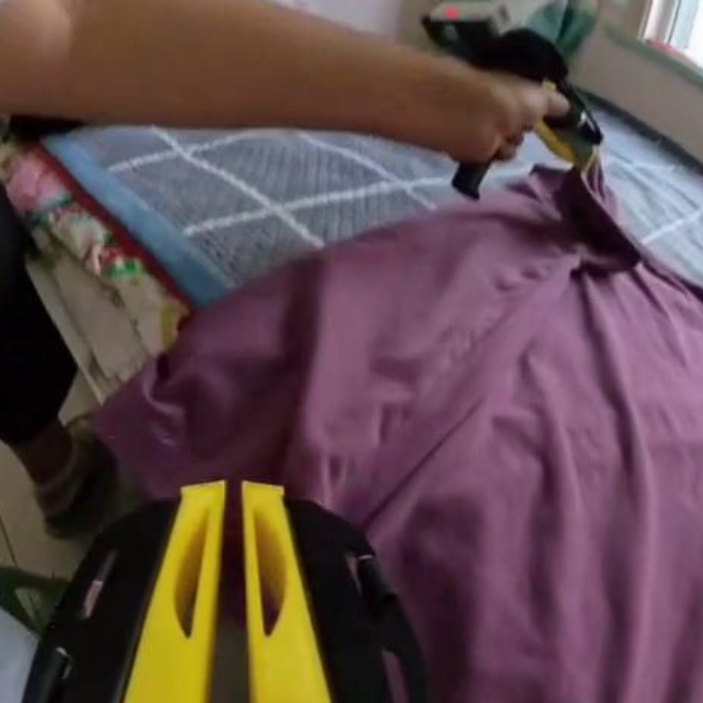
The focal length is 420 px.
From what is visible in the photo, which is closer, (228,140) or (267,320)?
(267,320)

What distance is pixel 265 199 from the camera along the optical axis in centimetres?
40.6

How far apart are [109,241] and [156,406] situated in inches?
7.90

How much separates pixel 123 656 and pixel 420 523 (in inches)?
6.73

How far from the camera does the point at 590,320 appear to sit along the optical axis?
37.5 cm

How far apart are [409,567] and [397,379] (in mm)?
111

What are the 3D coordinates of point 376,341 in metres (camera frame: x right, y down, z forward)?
(0.016, -0.007, 0.280)

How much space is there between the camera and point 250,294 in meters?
0.28

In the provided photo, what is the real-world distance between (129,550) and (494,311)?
31.5 centimetres

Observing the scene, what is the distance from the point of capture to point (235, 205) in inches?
15.36

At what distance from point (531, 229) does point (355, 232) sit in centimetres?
20.3

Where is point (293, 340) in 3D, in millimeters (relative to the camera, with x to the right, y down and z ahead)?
(-34, -7, 255)

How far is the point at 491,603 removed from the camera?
0.18 m

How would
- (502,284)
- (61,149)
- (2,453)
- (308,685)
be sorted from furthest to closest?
1. (2,453)
2. (61,149)
3. (502,284)
4. (308,685)

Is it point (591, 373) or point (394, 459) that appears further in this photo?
point (591, 373)

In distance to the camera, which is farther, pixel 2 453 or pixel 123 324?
pixel 2 453

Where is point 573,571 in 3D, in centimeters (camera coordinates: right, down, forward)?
(12.8, 10.7, 20.1)

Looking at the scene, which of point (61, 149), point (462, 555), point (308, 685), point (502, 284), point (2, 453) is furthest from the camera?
point (2, 453)

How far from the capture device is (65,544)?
571mm

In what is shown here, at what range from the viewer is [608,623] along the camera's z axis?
187 millimetres

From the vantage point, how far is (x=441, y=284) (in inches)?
13.68

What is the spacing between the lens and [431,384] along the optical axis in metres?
0.26

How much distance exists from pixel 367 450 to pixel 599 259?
382 mm
